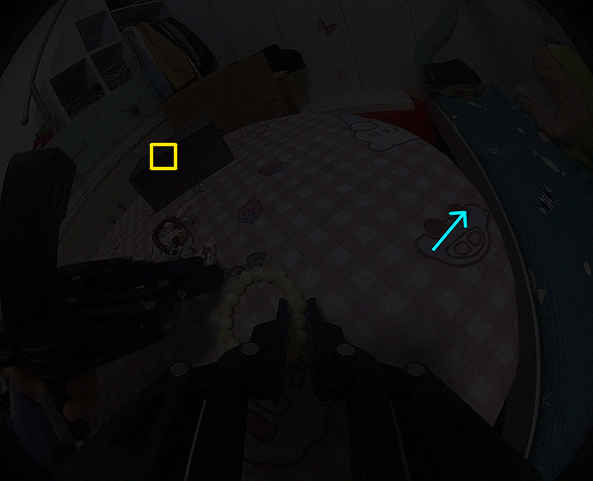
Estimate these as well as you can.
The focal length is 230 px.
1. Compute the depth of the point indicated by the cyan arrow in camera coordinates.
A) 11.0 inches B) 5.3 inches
B)
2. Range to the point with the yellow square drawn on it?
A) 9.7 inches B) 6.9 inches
A)
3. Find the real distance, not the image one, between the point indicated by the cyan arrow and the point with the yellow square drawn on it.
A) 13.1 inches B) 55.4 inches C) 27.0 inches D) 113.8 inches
A)
